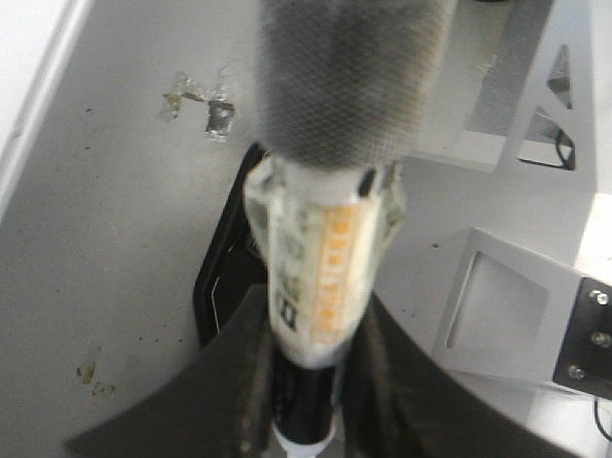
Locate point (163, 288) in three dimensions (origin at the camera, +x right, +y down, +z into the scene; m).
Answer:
(-0.269, 0.112, 0.968)

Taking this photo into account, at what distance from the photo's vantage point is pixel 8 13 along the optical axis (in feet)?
0.864

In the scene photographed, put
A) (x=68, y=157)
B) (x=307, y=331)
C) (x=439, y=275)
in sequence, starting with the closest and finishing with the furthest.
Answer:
(x=307, y=331) → (x=439, y=275) → (x=68, y=157)

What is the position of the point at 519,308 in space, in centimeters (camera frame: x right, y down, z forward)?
(19.4, 7.2, 46.3)

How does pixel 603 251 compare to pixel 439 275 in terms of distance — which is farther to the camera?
pixel 439 275

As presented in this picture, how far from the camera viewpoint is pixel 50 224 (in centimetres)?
89.3

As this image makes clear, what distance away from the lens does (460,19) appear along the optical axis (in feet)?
3.772

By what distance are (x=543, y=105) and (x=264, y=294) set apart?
412mm

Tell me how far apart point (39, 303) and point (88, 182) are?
0.226 meters

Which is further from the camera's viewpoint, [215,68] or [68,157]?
[215,68]

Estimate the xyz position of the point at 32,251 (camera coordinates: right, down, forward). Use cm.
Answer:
(-47.0, 3.7, 88.6)

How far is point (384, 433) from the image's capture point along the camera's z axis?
0.259ft

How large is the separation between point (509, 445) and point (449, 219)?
1.783ft

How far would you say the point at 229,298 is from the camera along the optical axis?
906mm

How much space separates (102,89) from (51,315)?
0.408 metres

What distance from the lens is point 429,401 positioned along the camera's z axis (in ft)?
0.251

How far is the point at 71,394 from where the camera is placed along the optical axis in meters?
0.927

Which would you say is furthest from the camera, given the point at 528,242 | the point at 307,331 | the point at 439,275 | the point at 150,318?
the point at 150,318

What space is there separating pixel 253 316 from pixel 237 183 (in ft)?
2.893

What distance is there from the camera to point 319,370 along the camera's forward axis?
10.7cm

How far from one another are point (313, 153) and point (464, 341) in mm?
485

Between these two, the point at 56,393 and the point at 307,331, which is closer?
the point at 307,331

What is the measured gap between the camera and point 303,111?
0.066 meters
